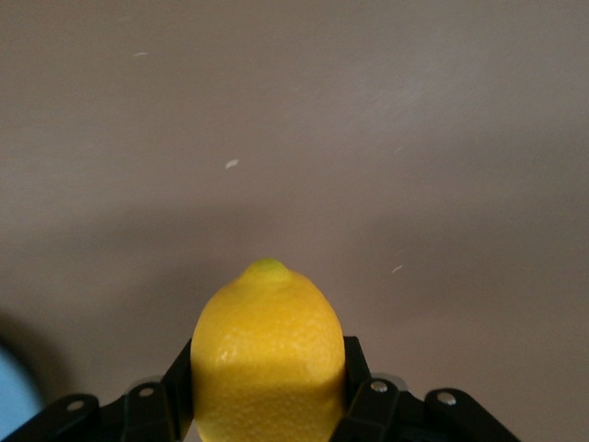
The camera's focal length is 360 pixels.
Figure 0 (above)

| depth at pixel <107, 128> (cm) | 26 |
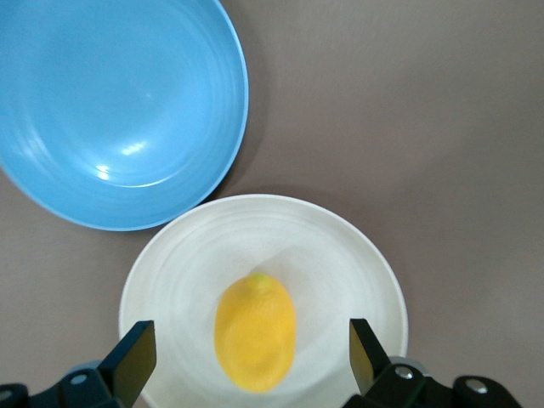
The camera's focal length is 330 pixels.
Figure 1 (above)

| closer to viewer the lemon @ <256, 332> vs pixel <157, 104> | lemon @ <256, 332> |
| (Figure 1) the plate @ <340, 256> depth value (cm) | 26 |
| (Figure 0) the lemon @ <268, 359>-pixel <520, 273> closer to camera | lemon @ <268, 359> |
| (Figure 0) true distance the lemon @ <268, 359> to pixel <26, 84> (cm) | 27 |
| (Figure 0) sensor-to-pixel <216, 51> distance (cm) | 26 |
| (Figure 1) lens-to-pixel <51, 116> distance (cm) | 26 |
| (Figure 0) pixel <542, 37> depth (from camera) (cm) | 27 |
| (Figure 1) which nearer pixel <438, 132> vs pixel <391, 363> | pixel <391, 363> |
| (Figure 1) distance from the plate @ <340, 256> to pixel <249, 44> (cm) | 18 |
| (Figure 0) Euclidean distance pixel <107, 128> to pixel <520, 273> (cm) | 35 |
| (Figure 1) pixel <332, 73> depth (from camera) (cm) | 25 |
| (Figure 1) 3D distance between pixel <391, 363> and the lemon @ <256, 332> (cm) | 12 |
